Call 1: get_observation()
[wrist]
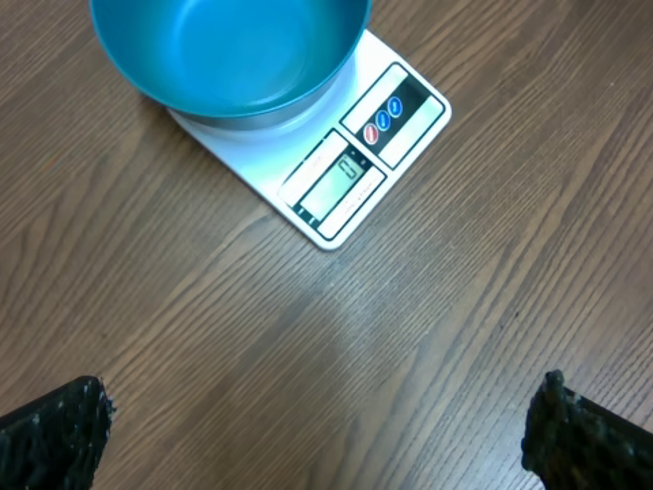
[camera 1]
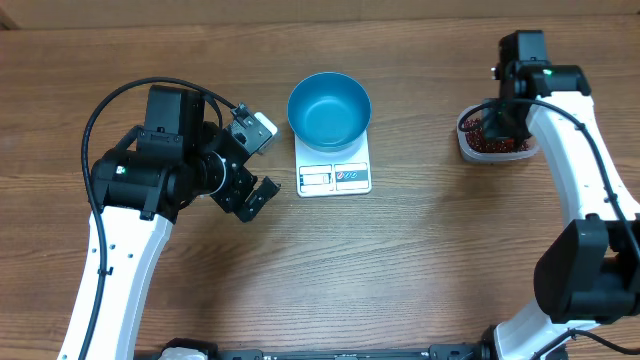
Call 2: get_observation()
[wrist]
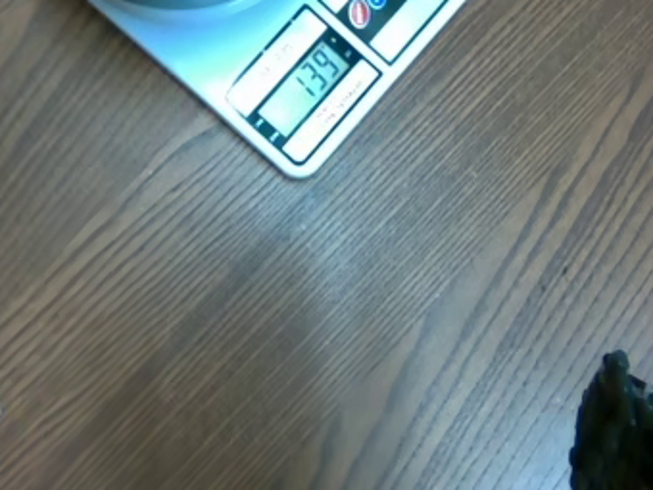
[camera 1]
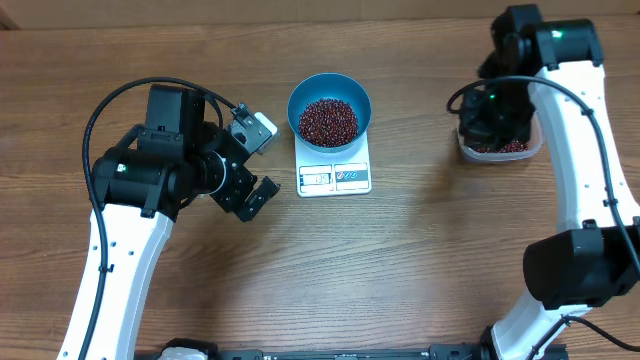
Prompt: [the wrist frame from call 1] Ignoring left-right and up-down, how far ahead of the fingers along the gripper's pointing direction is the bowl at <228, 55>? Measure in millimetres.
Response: around 276mm

